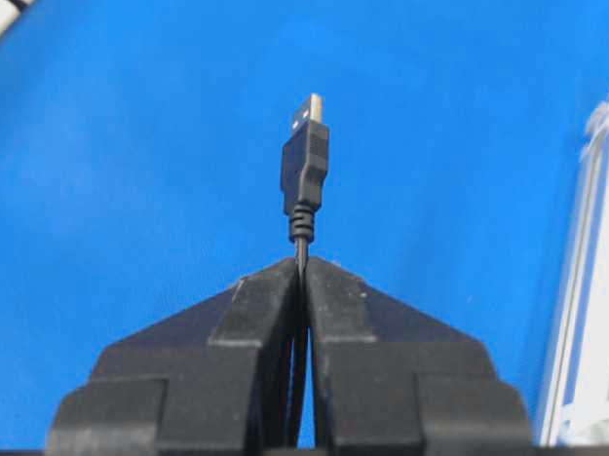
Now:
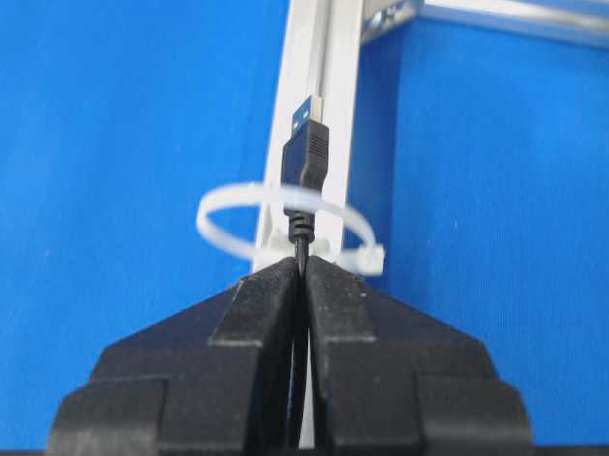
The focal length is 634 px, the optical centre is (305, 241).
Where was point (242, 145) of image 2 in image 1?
[531, 307]
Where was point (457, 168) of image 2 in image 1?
out of view
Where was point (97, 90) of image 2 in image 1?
[400, 222]
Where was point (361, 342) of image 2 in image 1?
on the gripper
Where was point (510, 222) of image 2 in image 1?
out of view
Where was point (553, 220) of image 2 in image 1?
out of view
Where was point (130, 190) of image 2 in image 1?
hidden
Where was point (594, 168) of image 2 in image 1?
out of view
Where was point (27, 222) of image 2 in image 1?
hidden
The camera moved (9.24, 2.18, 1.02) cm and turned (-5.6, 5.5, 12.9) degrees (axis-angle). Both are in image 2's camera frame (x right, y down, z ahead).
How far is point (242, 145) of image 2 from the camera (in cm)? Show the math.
In image 1: (531, 307)
Lens distortion: small
Corrected for the turn = (531, 307) rotated by (5.6, -5.5, -12.9) degrees = (466, 201)
Parallax in x = 466 - 242 = 224 px
Pixels from centre = 466 - 305 = 161 px
Depth = (focal length · move right - pixels from centre · move ahead) / parallax = (634 · 9.24 - 161 · 1.02) / 224 = (5858.16 - 164.22) / 224 = 5693.94 / 224 = 25.4 cm
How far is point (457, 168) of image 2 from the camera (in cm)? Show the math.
In image 1: out of view, so can't triangulate
Depth ≈ 26.0 cm
